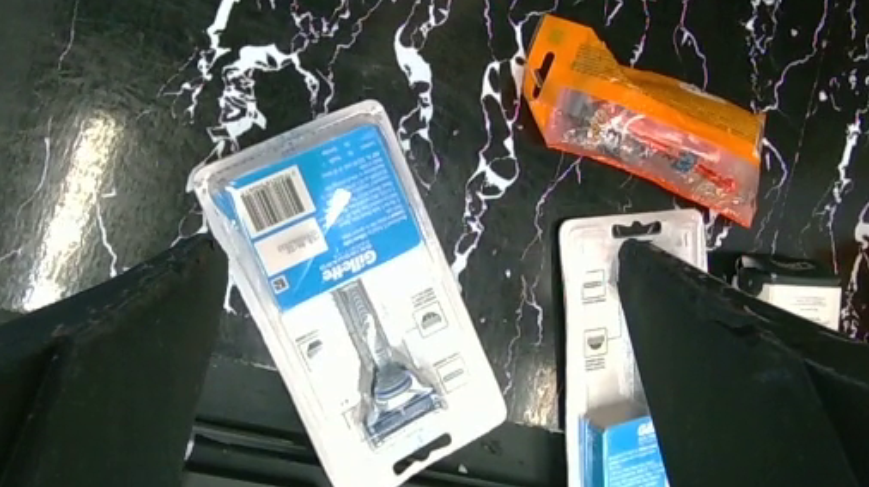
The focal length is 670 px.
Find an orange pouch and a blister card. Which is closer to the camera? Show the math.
Orange pouch: at (651, 126), depth ≈ 37.9 cm
Blister card: at (316, 215), depth ≈ 33.0 cm
Comparison: 33.0 < 37.9
Answer: blister card
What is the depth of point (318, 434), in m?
0.346
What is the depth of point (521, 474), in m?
0.394
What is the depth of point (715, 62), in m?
0.427
